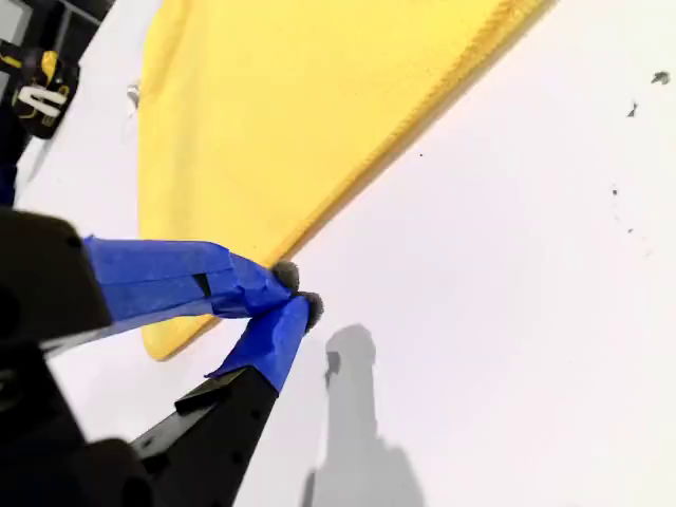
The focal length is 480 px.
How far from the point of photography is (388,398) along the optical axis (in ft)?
0.44

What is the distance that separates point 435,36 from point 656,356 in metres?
0.11

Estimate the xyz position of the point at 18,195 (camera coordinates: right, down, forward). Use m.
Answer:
(-0.493, -0.085, 0.728)

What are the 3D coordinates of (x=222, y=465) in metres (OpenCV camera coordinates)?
(-0.021, 0.038, 0.085)

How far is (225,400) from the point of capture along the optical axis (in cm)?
9.3

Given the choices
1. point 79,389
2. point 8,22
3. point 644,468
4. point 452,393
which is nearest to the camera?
point 644,468

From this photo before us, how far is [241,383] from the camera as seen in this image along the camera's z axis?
98 mm

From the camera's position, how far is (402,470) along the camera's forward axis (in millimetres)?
126

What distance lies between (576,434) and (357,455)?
0.204 feet

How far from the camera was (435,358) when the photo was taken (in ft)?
0.42

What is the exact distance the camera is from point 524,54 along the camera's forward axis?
130mm

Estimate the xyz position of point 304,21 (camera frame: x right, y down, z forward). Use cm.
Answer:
(-1.6, -10.0, 20.9)

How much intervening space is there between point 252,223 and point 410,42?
0.315 ft

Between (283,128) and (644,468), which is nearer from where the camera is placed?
(644,468)

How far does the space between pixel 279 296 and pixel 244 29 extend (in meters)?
0.18

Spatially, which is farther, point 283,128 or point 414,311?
point 283,128

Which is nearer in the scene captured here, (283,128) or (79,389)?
(283,128)

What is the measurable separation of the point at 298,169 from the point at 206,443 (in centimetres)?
12.5

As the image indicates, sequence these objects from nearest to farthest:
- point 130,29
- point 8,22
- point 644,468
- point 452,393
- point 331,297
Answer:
point 644,468 → point 452,393 → point 331,297 → point 130,29 → point 8,22

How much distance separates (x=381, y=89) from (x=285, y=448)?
0.413 ft

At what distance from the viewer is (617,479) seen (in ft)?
0.30

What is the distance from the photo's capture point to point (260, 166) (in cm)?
21.2

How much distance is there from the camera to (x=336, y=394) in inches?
5.87
